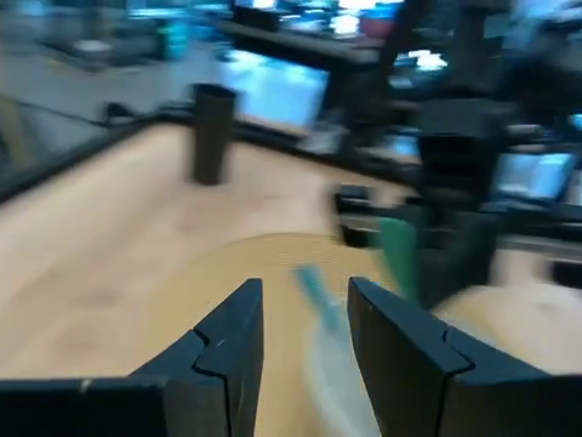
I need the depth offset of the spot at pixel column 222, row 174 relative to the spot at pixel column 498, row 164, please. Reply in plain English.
The spot at pixel column 222, row 174 sits 302 mm further back.
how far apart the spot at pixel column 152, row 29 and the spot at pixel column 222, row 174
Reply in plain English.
roughly 4427 mm
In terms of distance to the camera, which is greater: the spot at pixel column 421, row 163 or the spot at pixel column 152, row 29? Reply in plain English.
The farther one is the spot at pixel column 152, row 29.
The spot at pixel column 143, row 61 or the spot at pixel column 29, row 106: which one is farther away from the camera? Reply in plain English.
The spot at pixel column 143, row 61.
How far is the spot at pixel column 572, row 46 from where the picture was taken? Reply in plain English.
Approximately 284 mm.
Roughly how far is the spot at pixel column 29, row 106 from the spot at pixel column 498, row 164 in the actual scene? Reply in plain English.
Approximately 3238 mm.
